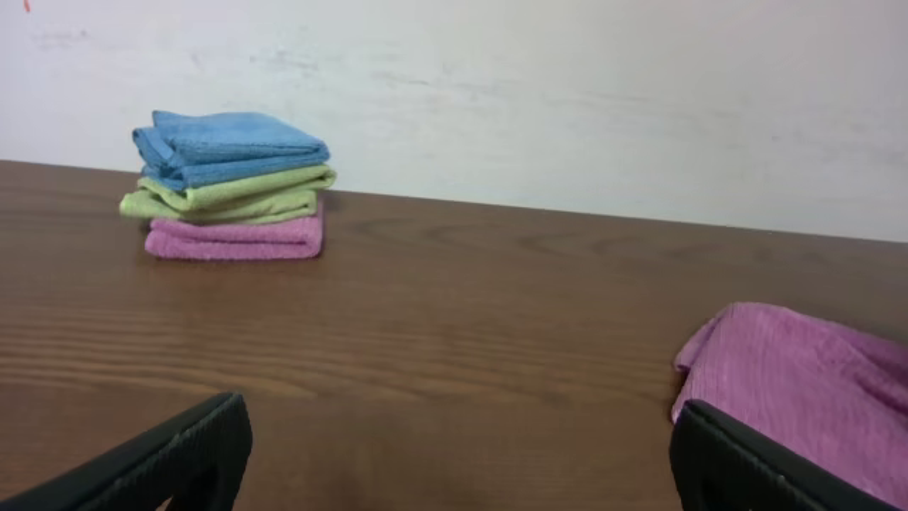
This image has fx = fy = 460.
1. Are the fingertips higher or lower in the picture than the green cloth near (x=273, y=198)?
The fingertips are lower in the picture.
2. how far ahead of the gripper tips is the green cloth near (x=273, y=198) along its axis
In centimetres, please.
Approximately 36.8 centimetres.
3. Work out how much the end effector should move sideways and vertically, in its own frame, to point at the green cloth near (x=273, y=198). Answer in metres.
It's 0.185 metres left and 0.078 metres down.
